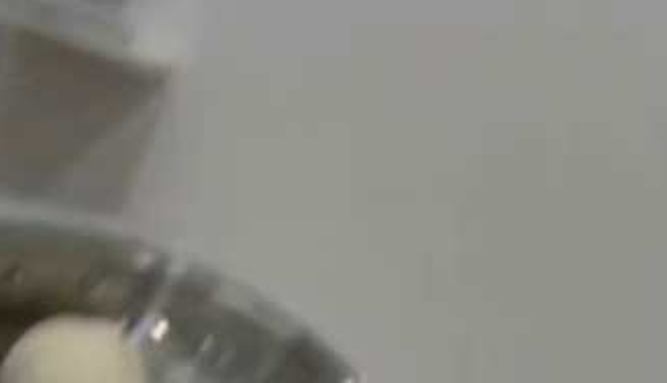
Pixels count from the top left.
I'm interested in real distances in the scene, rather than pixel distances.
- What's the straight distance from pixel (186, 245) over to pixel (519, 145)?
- around 450 millimeters
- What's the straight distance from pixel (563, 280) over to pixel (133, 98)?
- around 711 millimeters
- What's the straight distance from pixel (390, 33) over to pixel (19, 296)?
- around 479 millimeters
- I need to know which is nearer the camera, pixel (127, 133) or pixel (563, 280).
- pixel (563, 280)
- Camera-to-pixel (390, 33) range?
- around 745 millimeters
